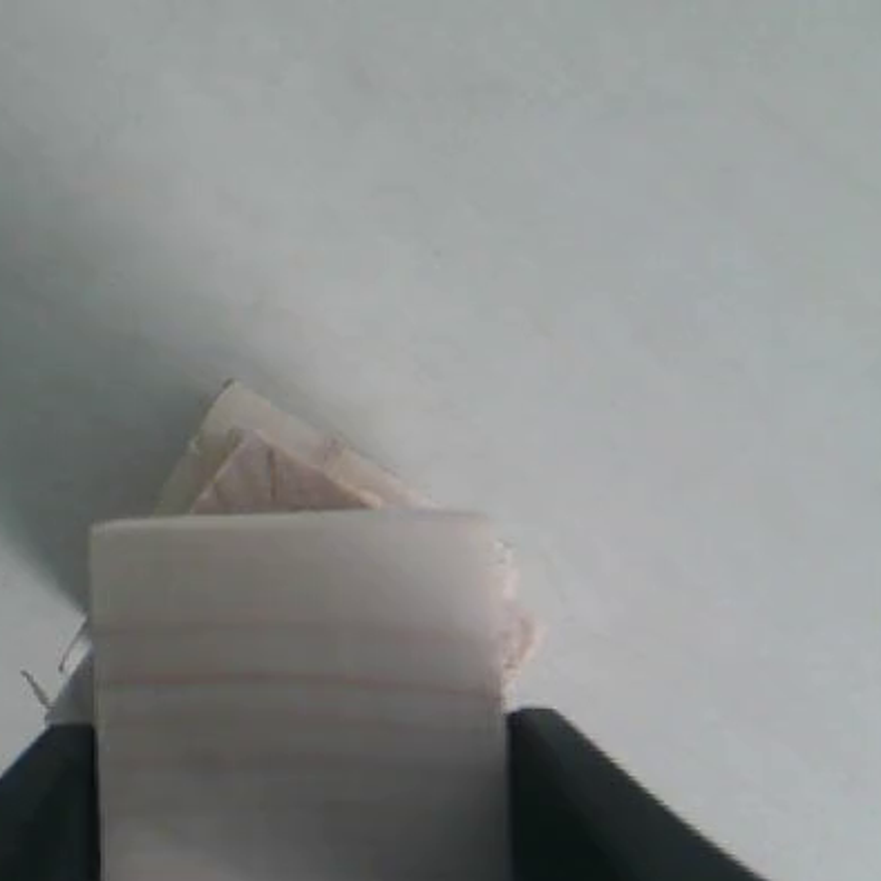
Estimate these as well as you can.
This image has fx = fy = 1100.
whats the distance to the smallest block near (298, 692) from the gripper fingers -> approximately 16 mm
